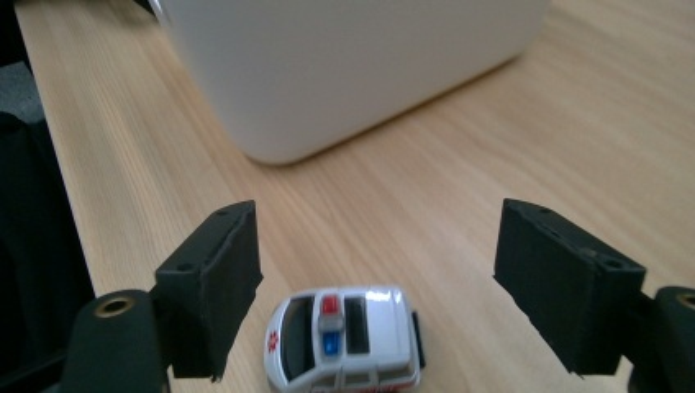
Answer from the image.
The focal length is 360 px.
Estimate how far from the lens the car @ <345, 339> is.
12.4 centimeters

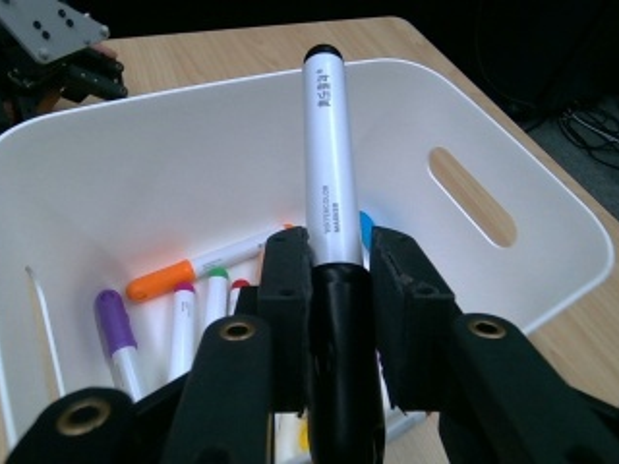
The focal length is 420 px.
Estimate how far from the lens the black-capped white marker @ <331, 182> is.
10.4 centimeters

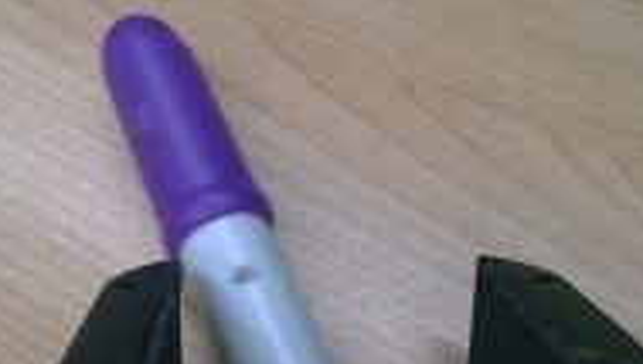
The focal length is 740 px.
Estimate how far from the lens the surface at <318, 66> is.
14.4 centimeters

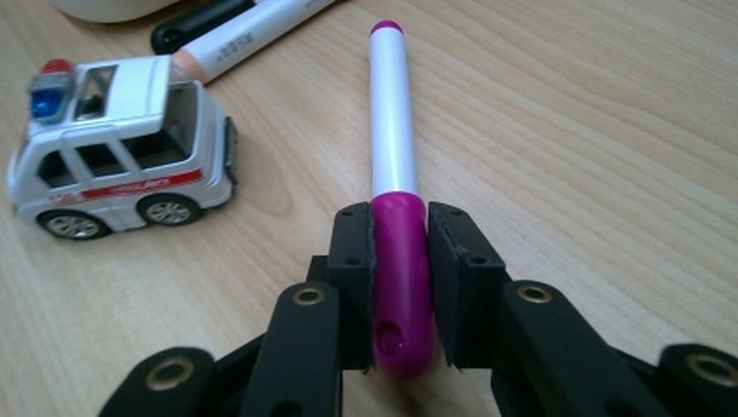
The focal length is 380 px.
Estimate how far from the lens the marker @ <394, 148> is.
10.5 centimeters

